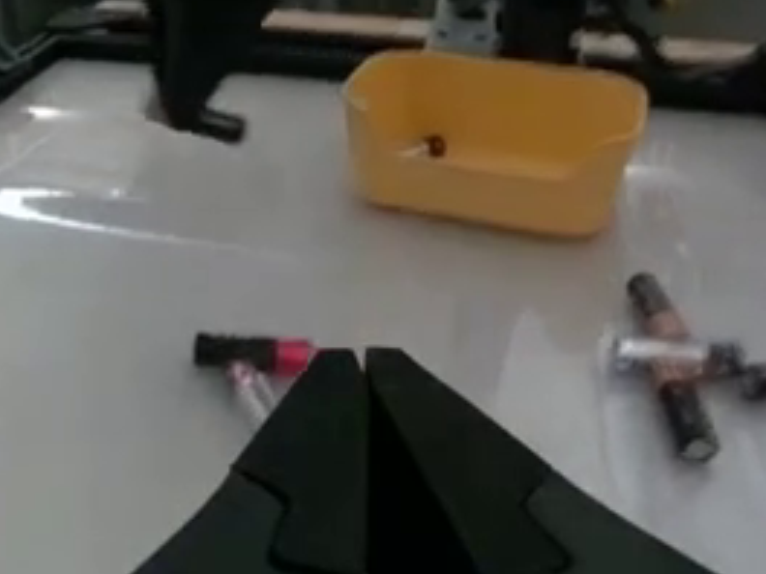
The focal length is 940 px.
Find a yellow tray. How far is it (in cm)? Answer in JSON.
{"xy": [535, 123], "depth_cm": 54.5}
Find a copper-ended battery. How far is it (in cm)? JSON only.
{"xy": [677, 375], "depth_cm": 36.6}
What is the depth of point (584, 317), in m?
0.42
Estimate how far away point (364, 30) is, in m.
0.77
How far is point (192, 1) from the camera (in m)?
0.39
